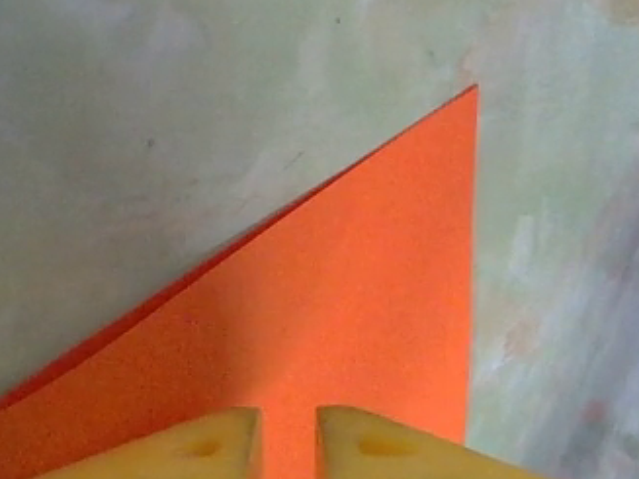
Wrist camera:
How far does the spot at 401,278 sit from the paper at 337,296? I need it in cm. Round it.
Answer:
Approximately 2 cm.
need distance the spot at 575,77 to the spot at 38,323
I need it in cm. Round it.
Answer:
Approximately 14 cm.
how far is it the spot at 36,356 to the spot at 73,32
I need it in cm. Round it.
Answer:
Approximately 3 cm.
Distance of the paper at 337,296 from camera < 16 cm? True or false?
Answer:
True.
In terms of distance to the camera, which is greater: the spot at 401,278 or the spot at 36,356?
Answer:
The spot at 401,278.
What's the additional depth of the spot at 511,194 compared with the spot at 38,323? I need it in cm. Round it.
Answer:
Approximately 9 cm.
